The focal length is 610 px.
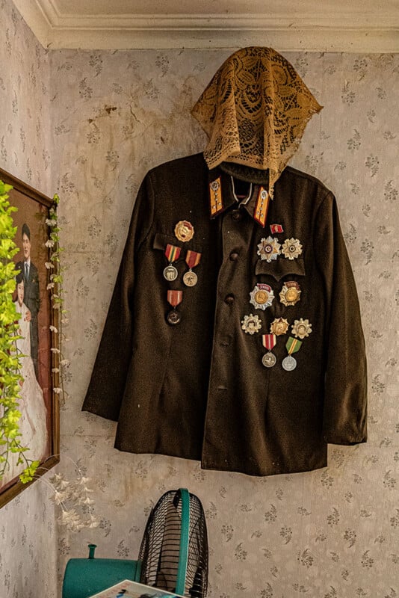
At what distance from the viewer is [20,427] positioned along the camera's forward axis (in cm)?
180

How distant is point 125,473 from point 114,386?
0.35 meters

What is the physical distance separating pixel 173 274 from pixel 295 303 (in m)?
0.43

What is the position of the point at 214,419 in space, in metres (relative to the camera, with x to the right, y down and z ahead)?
(0.05, 0.41, 2.05)

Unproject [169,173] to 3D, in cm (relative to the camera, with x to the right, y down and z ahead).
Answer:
(-11, -44, 214)

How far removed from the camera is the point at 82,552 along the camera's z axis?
7.34ft

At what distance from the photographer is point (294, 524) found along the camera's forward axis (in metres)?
2.20

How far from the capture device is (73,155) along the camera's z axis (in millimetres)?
2221

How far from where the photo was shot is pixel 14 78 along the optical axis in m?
1.83

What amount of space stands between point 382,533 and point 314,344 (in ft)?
2.43

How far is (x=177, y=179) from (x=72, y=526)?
1268 millimetres

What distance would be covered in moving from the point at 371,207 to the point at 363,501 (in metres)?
1.05

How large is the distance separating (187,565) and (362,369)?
0.85 metres

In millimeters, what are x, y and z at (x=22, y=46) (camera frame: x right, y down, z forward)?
(-555, -789, 1905)

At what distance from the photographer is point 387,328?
2.17 metres

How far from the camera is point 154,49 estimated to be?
2193mm

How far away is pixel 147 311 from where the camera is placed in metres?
2.08

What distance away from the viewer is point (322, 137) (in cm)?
219
